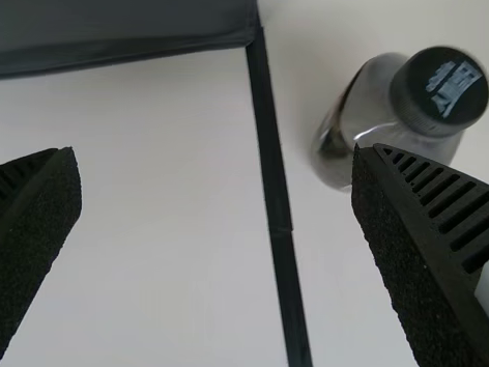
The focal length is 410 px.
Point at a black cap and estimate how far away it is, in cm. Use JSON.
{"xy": [438, 90], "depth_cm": 17.7}
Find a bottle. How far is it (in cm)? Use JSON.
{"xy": [413, 105], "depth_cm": 17.8}
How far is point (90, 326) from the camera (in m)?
0.30
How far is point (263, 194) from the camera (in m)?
0.33
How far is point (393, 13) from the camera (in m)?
0.37
